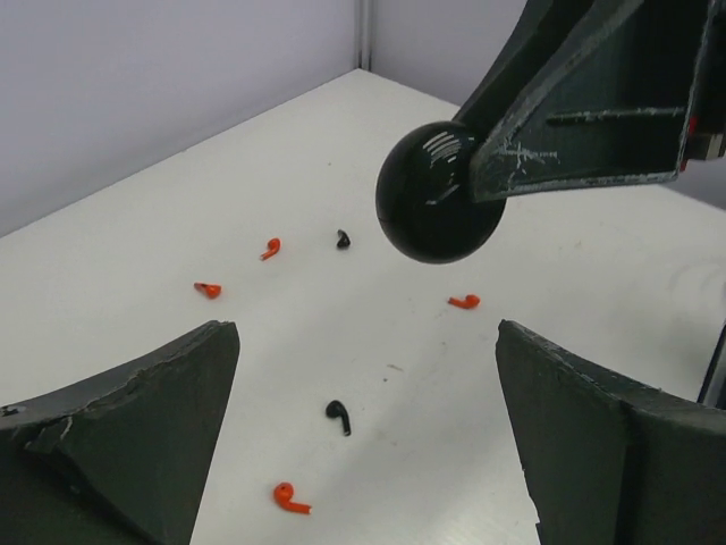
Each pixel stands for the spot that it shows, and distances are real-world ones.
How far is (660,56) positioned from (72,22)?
596 millimetres

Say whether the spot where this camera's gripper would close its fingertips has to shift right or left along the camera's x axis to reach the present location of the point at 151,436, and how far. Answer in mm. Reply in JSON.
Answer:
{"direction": "left", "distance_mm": 45}

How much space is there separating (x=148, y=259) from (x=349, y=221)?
243mm

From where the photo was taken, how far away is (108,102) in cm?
57.0

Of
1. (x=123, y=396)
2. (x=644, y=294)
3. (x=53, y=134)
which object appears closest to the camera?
(x=123, y=396)

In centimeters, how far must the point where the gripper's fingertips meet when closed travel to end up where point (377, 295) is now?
33.4

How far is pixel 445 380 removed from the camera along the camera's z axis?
415 mm

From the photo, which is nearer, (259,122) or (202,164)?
(202,164)

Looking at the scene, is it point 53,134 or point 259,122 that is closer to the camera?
point 53,134

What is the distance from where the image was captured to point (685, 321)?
18.47 inches

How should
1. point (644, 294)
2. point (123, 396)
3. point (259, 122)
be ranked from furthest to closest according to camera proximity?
point (259, 122) → point (644, 294) → point (123, 396)

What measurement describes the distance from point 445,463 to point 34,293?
1.500 ft

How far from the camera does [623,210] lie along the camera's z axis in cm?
59.1

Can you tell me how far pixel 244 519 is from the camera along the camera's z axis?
333 millimetres

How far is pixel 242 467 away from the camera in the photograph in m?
0.36

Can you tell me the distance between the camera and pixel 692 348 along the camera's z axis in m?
0.45

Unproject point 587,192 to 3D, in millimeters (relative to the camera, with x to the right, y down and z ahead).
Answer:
(311, -118, 616)

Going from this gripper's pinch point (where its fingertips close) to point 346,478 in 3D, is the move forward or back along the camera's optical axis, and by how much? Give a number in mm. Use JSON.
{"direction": "forward", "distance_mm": 205}

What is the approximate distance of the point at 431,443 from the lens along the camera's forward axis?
0.38 metres

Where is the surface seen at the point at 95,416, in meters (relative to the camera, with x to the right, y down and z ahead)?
(-0.045, 0.024, 0.075)

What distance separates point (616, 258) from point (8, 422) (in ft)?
1.93

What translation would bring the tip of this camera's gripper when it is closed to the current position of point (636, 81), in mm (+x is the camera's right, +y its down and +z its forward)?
(94, -85, 1)

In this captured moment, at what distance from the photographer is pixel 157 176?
617 mm

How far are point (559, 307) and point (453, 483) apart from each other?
22.9cm

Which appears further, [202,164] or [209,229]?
[202,164]

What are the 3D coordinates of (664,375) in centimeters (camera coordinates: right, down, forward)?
(29.1, 9.5, 42.5)

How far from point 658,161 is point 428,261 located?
0.09 meters
